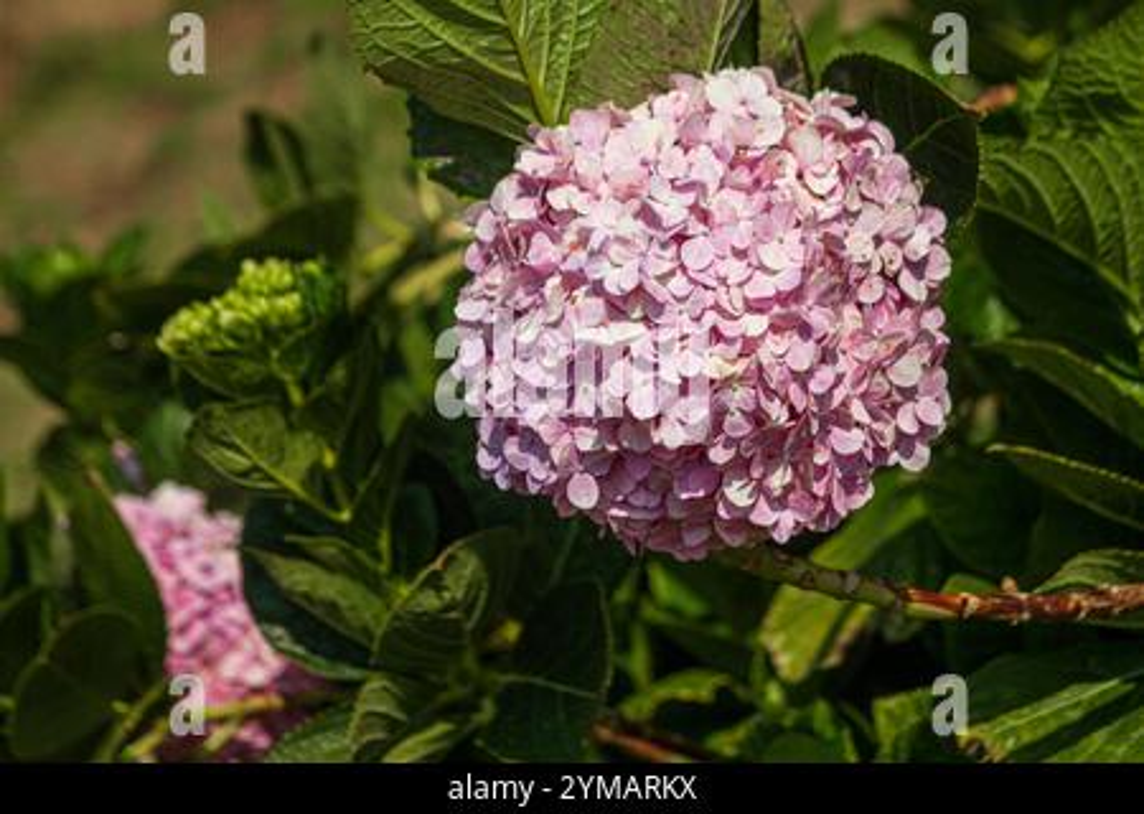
**In this image, which is closer: pixel 906,237 or the green flower bud at 258,329?
1. pixel 906,237 2. the green flower bud at 258,329**
1. pixel 906,237

**what is distance of the broad green leaf at 824,616 to the camera
1. 51.8in 2. 85.2in**
1. 51.8in

**Judging from the image, how far is pixel 771,471 from the broad green leaf at 824,616?
1. 10.9in 2. 5.6in**
1. 10.9in

**Which is at less depth: pixel 700,349 or the brown branch at 646,741?
1. the brown branch at 646,741 2. pixel 700,349**
2. pixel 700,349

**I need to know: is pixel 118,672 nearer the camera than the hydrangea floret at 728,278 is?
1. No 2. Yes**
1. No

